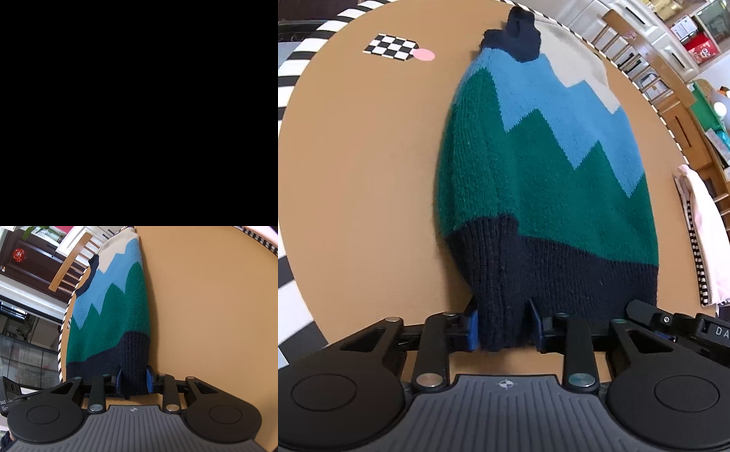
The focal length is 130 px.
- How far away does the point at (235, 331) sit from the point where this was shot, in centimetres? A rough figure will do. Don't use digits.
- eleven centimetres
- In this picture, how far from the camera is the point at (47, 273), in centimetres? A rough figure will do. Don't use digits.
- one hundred forty-five centimetres
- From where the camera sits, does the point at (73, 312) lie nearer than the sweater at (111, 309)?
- no
